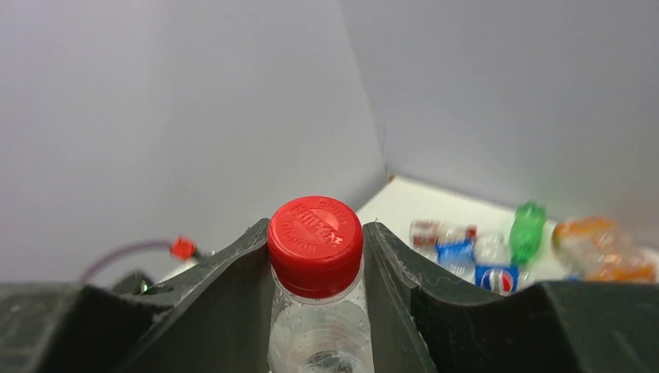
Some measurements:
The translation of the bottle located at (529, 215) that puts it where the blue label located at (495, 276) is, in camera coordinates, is 115mm left, 107mm down and 83mm back.
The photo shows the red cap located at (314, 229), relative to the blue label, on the left.
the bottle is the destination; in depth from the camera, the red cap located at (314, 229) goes farther
